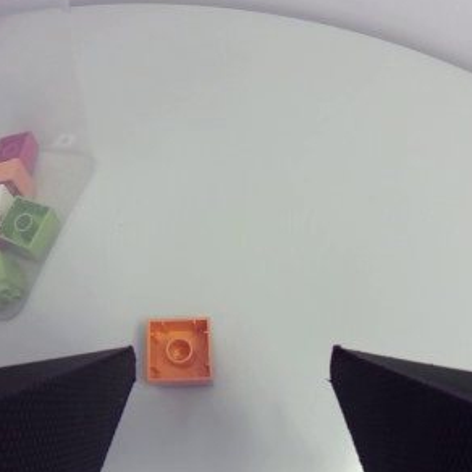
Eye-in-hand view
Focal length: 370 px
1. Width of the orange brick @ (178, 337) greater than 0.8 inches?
Yes.
